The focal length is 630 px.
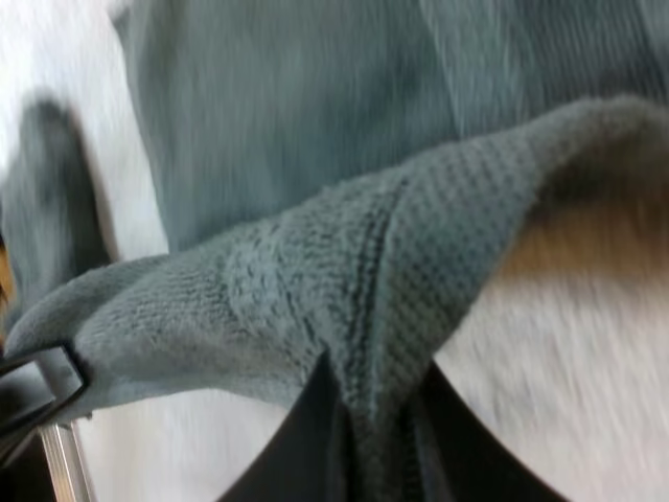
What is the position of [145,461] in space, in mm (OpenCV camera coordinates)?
(-132, 135, 432)

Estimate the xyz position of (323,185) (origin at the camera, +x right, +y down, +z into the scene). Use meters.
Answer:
(-0.007, -0.030, 0.252)

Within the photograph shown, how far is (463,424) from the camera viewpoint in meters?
0.083

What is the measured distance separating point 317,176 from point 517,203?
5.80 inches

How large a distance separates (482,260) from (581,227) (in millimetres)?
62

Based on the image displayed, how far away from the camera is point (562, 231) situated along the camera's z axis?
16.5 centimetres

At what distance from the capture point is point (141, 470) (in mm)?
440

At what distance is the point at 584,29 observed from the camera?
15.3 centimetres

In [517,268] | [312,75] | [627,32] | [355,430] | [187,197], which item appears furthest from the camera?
[187,197]

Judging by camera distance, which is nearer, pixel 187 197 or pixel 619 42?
pixel 619 42

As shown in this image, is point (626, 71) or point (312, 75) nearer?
point (626, 71)

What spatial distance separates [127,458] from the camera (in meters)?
0.459

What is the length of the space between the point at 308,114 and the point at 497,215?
147 millimetres

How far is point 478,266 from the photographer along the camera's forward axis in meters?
0.111

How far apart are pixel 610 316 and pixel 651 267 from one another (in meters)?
0.016

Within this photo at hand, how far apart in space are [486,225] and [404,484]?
0.046 m

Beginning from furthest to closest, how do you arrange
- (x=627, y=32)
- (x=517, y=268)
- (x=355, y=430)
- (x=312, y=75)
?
(x=312, y=75), (x=517, y=268), (x=627, y=32), (x=355, y=430)

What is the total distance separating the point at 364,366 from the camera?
0.099 meters

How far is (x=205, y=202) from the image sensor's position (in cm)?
31.9

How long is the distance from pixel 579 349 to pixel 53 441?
0.565 meters

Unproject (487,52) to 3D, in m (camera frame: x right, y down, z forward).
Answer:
(0.039, -0.056, 0.173)

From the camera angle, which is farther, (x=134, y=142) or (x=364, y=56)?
(x=134, y=142)

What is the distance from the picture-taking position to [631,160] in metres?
0.151
